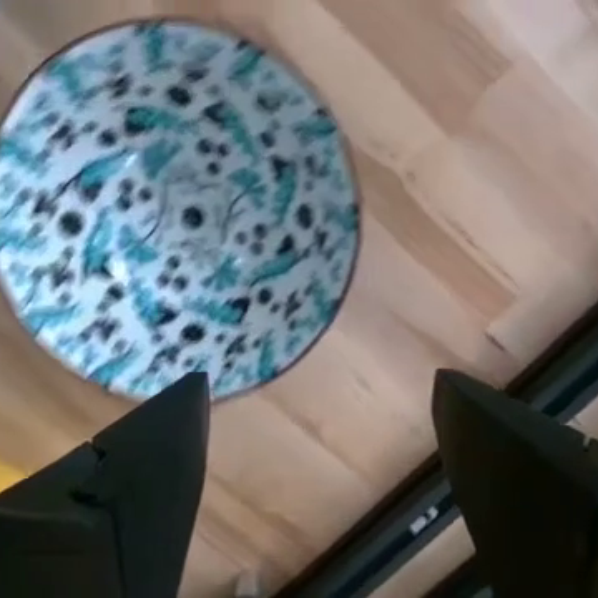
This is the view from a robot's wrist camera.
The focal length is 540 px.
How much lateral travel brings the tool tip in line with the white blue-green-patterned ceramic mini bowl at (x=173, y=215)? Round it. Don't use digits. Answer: Left: two inches
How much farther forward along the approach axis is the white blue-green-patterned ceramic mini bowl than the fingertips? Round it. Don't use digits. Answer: Five inches
